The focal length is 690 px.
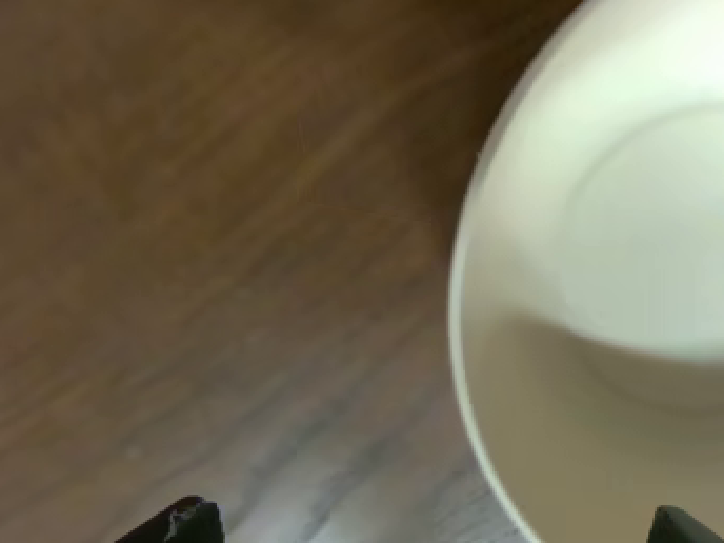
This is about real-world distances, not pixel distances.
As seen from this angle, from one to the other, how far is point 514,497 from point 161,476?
0.388 ft

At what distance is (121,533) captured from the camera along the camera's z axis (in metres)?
0.222

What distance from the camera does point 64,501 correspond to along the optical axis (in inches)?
8.70

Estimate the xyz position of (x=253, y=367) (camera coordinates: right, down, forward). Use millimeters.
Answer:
(-32, 29, 211)

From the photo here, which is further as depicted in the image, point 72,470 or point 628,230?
point 72,470

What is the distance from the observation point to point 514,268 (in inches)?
7.44

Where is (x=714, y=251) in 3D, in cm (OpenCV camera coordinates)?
(10.7, -0.6, 19.9)

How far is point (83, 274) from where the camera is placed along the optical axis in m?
0.210

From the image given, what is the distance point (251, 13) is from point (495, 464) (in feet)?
0.450

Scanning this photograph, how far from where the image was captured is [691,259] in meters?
0.200

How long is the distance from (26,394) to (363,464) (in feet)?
0.345

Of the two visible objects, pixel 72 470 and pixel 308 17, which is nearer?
pixel 308 17

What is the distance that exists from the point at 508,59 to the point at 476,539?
150 mm

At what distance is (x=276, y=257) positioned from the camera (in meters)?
0.206

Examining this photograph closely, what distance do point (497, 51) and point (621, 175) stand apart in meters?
0.051

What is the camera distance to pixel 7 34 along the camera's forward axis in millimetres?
200

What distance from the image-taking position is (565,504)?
0.170 m

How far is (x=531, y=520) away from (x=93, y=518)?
0.470ft

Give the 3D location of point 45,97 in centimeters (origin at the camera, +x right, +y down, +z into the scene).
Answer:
(-8.8, -4.8, 20.2)

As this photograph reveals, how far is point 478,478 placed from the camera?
21.4cm
